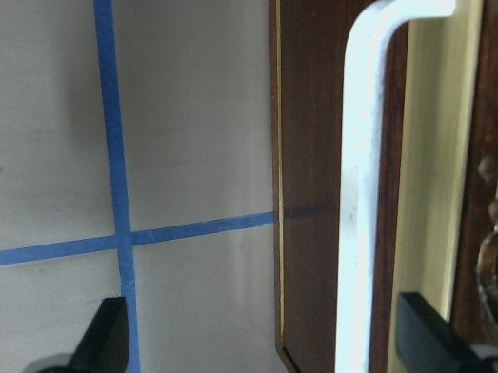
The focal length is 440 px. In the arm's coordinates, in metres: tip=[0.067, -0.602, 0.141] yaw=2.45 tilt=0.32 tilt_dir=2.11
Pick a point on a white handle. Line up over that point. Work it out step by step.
White handle: pixel (372, 29)
Going straight down, the gripper lands at: (178, 188)
Error right in the picture ~ 0.032 m
Error up in the picture ~ 0.096 m
Picture right, in the arm's axes = (cos(yaw), sin(yaw)) = (cos(2.45), sin(2.45)) = (-0.770, 0.638)
Picture up, in the arm's axes = (-sin(yaw), cos(yaw)) = (-0.638, -0.770)
Move = error right * picture right + error up * picture up = 0.032 * (-0.770, 0.638) + 0.096 * (-0.638, -0.770) = (-0.086, -0.054) m
Goal = tip + move = (0.067, -0.602) + (-0.086, -0.054) = (-0.019, -0.656) m
Distance to move = sqrt((-0.086)**2 + (-0.054)**2) = 0.102 m
Lined up before the move (within 0.02 m)? 0.102 >= 0.02, so no
